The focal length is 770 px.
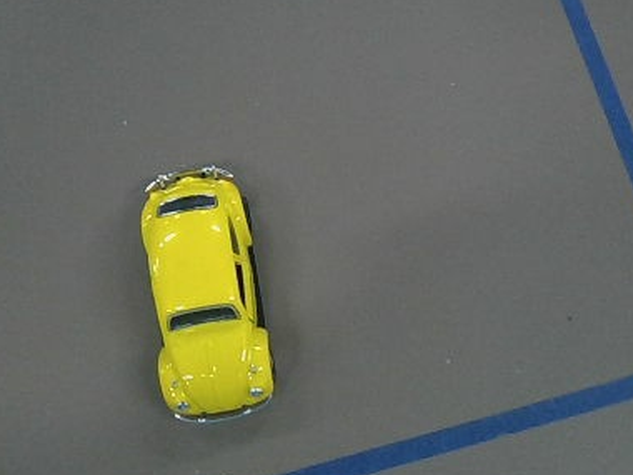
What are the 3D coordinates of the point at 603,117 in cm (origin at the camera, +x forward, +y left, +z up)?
(37.5, -14.1, 5.9)

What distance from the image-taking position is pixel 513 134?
374mm

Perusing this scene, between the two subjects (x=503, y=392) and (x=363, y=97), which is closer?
(x=503, y=392)

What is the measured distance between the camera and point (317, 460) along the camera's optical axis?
13.29 inches

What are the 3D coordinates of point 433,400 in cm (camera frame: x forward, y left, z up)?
(34.2, -5.3, -7.3)

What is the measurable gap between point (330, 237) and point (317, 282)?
2.3cm

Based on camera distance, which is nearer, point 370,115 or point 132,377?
point 132,377

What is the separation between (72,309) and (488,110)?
0.722ft

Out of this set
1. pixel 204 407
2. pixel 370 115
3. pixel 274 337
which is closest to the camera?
pixel 204 407

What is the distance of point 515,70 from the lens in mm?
383

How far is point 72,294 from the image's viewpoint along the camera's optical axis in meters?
0.363

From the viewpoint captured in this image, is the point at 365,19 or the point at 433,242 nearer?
the point at 433,242

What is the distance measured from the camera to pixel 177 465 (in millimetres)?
340

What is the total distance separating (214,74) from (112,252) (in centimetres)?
10.1

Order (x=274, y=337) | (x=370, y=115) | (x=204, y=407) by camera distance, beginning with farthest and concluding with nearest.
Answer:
(x=370, y=115) → (x=274, y=337) → (x=204, y=407)

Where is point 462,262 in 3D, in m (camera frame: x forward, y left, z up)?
(0.358, -0.068, -0.012)

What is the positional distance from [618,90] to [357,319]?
17.3 cm

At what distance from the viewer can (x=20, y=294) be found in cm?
36.4

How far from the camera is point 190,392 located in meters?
0.327

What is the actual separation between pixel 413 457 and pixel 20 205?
219mm

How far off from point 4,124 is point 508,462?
0.288 m

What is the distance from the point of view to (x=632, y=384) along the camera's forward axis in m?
0.340

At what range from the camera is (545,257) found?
1.172 ft
